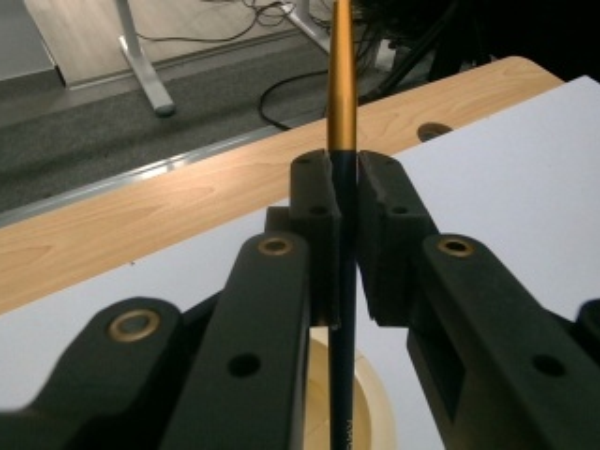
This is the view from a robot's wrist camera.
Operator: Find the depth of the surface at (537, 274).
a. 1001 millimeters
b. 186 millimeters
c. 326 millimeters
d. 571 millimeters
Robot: c
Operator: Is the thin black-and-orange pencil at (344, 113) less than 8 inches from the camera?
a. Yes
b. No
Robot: a
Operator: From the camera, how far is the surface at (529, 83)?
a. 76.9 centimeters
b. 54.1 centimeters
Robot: b
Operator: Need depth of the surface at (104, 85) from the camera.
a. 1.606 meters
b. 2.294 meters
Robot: a
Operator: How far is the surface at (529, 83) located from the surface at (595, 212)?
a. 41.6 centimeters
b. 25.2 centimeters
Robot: b
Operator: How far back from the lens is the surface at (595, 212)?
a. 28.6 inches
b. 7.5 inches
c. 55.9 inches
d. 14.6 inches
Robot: d
